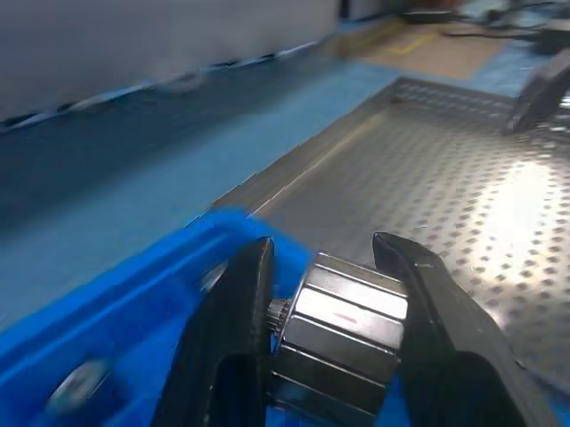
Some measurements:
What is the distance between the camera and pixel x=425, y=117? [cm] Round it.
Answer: 50 cm.
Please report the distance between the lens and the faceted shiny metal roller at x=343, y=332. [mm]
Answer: 69 mm.
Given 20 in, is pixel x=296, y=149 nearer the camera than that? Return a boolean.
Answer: True
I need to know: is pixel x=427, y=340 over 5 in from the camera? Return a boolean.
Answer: False
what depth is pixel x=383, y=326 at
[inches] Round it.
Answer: 3 in.
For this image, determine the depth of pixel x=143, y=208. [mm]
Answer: 357 mm.
